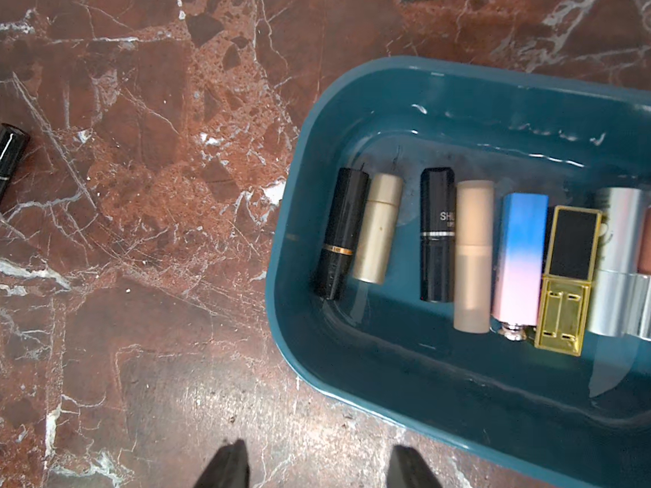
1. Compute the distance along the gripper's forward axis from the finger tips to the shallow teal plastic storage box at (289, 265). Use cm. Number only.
12.7
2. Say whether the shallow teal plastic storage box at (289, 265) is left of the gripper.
yes
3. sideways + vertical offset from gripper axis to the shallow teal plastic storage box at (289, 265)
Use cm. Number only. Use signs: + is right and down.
-1.6, 2.1
